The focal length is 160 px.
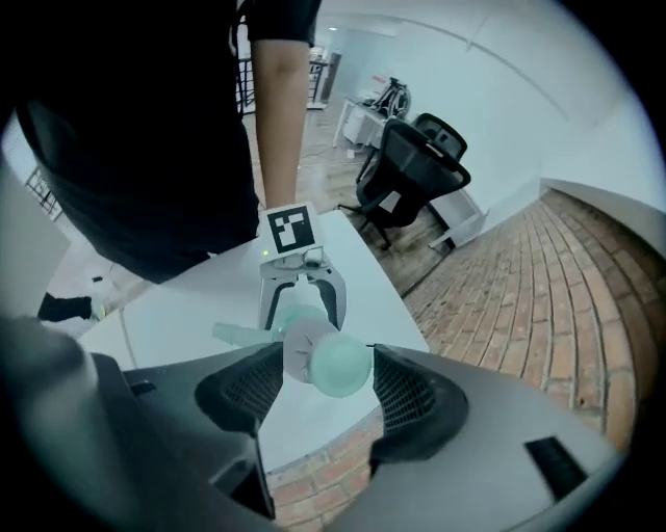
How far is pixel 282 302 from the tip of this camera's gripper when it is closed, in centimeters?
30.6

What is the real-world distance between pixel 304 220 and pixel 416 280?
1.574 m

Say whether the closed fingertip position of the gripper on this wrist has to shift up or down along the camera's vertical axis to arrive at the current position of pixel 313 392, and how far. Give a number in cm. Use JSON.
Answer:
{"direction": "down", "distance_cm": 25.3}

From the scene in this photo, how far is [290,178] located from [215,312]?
350 millimetres

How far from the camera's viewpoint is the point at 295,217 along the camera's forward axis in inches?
7.43

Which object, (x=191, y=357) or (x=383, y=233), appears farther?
(x=383, y=233)

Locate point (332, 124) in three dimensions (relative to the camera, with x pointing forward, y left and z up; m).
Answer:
(2.279, -0.072, 2.680)

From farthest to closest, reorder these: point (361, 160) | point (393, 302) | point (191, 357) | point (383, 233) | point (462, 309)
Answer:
point (361, 160), point (383, 233), point (462, 309), point (393, 302), point (191, 357)

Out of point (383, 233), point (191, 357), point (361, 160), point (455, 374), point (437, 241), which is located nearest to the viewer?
point (455, 374)

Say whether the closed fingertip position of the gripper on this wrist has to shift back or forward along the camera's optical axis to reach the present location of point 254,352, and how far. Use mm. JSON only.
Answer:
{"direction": "back", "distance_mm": 34}

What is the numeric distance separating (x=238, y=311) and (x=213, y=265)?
143 millimetres

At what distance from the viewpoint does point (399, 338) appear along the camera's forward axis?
1.428 feet

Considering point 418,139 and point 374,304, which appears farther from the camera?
point 418,139

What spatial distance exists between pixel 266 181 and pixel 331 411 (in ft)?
1.749

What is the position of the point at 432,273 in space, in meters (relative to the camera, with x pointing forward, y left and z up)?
(1.380, -1.018, -0.041)

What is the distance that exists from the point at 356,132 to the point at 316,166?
1005mm

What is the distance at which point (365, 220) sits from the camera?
1.546 m

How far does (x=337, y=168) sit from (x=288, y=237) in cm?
202.3

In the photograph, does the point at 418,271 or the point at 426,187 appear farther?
the point at 418,271

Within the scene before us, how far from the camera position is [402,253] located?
5.041 feet

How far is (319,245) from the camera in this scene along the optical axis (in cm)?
20.8

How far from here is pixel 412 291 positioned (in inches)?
49.92

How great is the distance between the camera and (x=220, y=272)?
14.42 inches

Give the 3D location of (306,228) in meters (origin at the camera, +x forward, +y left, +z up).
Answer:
(0.197, 0.028, 0.054)

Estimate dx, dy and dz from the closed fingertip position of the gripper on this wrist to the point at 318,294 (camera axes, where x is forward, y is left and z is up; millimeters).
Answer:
(316, 19, -15)

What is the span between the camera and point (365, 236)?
149.2 centimetres

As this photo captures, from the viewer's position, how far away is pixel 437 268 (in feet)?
4.616
